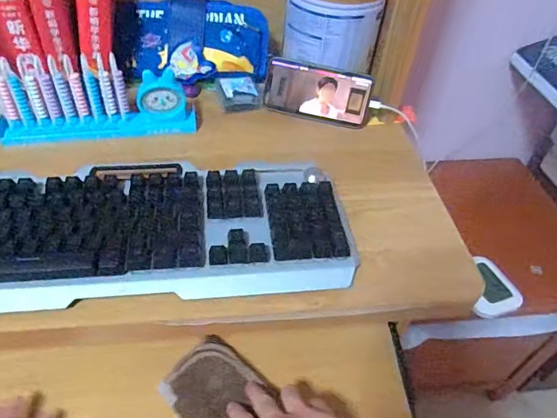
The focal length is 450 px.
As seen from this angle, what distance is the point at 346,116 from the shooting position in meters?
0.626

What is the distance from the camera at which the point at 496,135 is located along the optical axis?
99.1 centimetres

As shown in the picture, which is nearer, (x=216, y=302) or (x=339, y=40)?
(x=216, y=302)

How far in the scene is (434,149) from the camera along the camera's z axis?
1.060 meters

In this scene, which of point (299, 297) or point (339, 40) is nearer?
point (299, 297)

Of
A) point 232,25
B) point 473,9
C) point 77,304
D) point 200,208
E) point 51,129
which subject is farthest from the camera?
point 473,9

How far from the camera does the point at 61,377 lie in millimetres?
513

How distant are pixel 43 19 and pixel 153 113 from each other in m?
0.169

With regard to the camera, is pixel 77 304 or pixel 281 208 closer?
pixel 77 304

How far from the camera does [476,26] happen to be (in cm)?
91.8

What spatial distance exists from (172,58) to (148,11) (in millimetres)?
75

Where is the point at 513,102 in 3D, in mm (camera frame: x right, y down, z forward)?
(483, -220, 949)

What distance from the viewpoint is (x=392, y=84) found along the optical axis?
61.6 cm

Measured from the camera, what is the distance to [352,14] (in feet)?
1.921

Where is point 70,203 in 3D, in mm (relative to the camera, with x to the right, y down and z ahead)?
(-208, -6, 447)

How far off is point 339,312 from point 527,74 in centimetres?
63.4

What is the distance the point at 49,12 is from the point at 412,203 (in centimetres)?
49.2

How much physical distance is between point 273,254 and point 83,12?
392 millimetres

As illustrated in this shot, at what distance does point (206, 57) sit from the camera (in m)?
0.649

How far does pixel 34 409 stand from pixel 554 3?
3.322 ft

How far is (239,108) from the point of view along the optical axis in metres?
0.635

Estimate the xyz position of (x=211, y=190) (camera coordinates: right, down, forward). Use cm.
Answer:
(-7.2, -2.0, 48.2)

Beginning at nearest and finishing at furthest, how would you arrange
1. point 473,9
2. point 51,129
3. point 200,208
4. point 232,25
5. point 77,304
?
point 77,304 < point 200,208 < point 51,129 < point 232,25 < point 473,9
